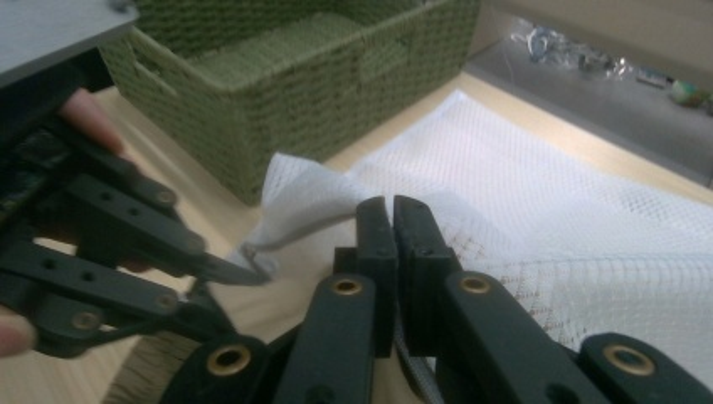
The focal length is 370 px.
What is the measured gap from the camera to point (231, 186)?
33.6 cm

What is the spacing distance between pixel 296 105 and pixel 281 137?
30mm

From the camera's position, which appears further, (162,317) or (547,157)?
(547,157)

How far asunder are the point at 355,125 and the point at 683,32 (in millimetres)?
1379

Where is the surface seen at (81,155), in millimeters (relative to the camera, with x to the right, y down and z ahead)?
(-99, -17, 131)

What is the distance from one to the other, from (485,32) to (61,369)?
2010mm

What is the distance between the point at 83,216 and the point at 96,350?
0.573 feet

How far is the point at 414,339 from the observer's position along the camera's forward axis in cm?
7.9

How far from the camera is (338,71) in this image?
12.56 inches

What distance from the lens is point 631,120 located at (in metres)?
1.611

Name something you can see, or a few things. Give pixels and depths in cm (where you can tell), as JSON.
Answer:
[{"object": "wooden table", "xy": [522, 118], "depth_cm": 45.0}, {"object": "white mesh bag", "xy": [587, 219]}, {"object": "green woven basket", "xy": [320, 76], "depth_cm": 30.6}]

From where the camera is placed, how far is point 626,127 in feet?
5.155

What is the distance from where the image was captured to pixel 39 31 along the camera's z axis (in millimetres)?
81

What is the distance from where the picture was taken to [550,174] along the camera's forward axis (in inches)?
15.29

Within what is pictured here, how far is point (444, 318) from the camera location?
7.2 cm

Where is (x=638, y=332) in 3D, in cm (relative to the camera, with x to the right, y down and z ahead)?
(20.0, 9.2, 25.7)

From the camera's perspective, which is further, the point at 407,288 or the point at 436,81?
the point at 436,81

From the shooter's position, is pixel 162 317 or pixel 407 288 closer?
pixel 407 288
